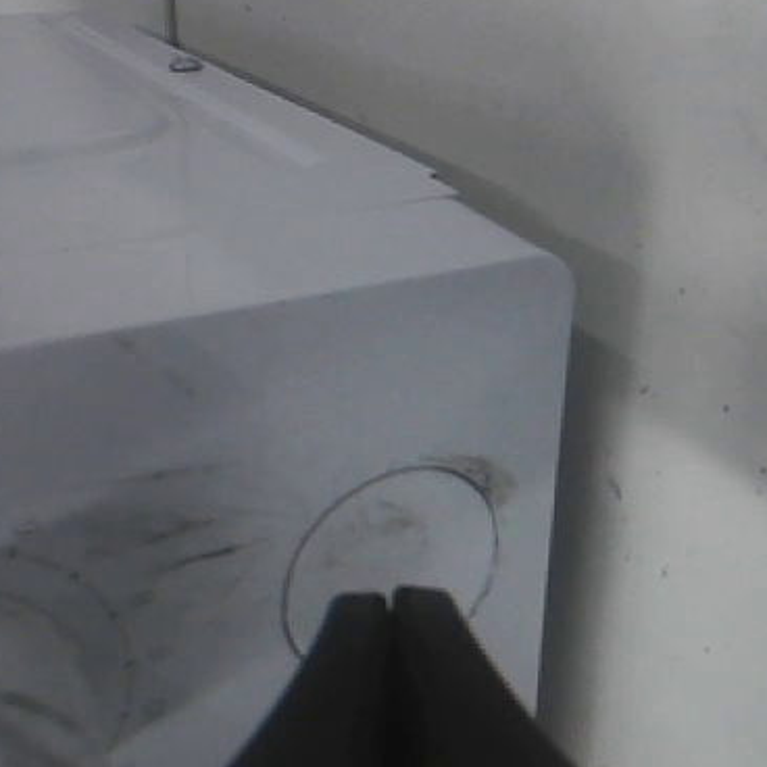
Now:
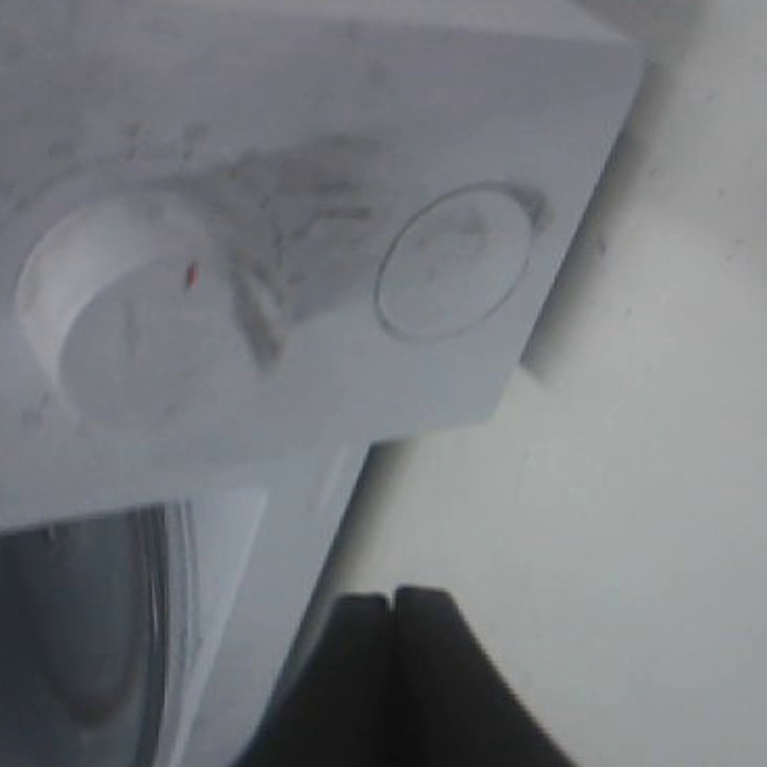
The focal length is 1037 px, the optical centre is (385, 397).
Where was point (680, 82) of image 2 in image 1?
[643, 279]
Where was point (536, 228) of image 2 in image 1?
[494, 501]
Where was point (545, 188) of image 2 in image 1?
[485, 453]
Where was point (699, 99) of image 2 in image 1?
[669, 295]
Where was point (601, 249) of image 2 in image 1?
[615, 491]
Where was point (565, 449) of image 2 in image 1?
[644, 751]
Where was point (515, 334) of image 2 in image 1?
[522, 626]
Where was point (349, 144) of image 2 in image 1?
[171, 478]
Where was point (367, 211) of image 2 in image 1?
[234, 545]
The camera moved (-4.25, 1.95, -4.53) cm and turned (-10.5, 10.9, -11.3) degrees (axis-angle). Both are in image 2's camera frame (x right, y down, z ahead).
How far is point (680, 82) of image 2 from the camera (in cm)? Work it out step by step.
Same point in image 1: (643, 279)
Lens distortion: small
Corrected for the turn = (643, 279) rotated by (10.5, -10.9, 11.3) degrees = (483, 122)
Disparity in x = 483 - 680 = -197 px
Pixels from centre = 483 - 385 = 98 px
Depth = (focal length · move right - pixels from centre · move ahead) / disparity = (1037 · (-4.25) - 98 · (-4.53)) / (-197) = (-4407.25 - (-443.94)) / (-197) = -3963.31 / (-197) = 20.1 cm
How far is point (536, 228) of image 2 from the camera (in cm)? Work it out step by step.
Same point in image 1: (494, 501)
Lens distortion: small
Corrected for the turn = (494, 501) rotated by (10.5, -10.9, 11.3) degrees = (293, 311)
Disparity in x = 293 - 536 = -243 px
Pixels from centre = 293 - 385 = -92 px
Depth = (focal length · move right - pixels from centre · move ahead) / disparity = (1037 · (-4.25) - (-92) · (-4.53)) / (-243) = (-4407.25 - 416.76) / (-243) = -4824.01 / (-243) = 19.9 cm
